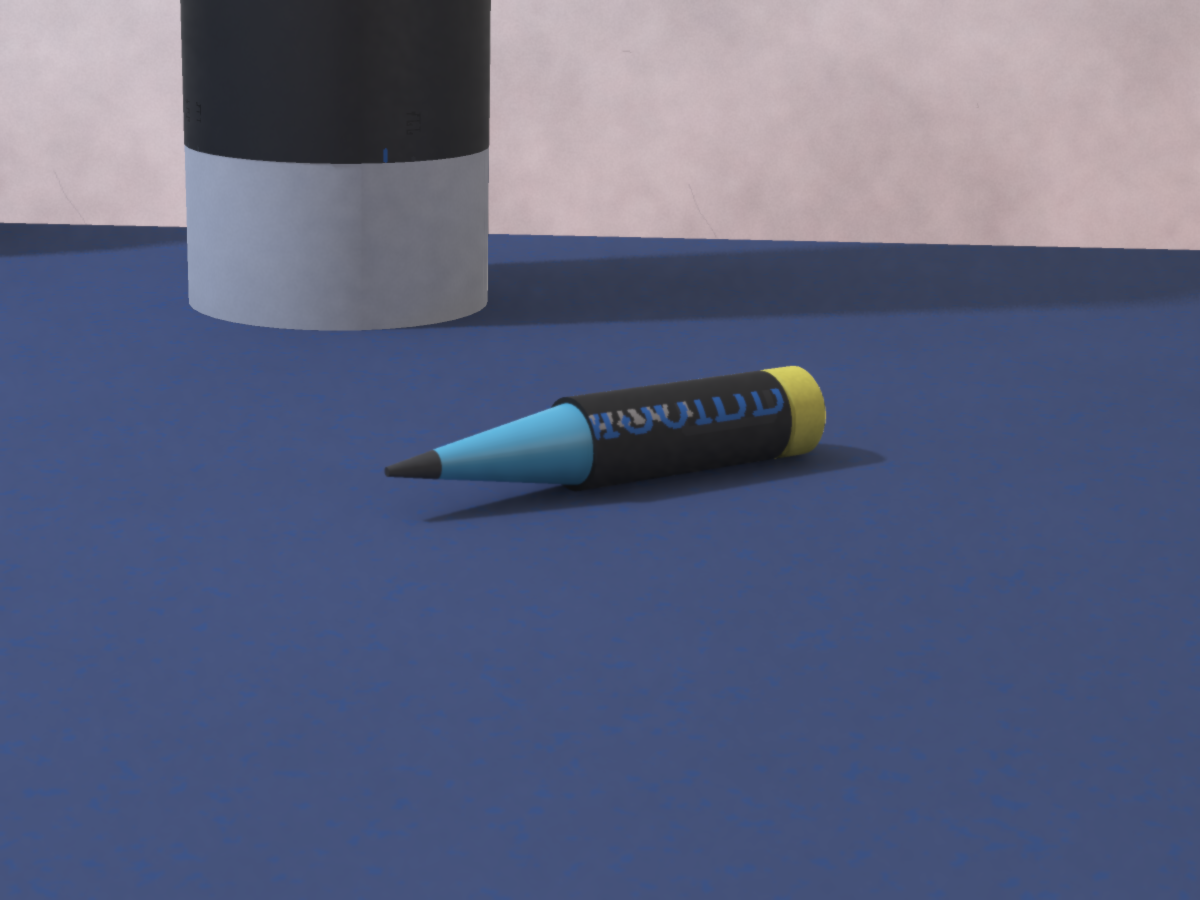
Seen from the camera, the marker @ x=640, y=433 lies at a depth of fifteen inches.
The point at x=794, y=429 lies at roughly sixteen inches from the camera.
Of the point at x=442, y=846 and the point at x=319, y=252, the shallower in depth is the point at x=442, y=846.
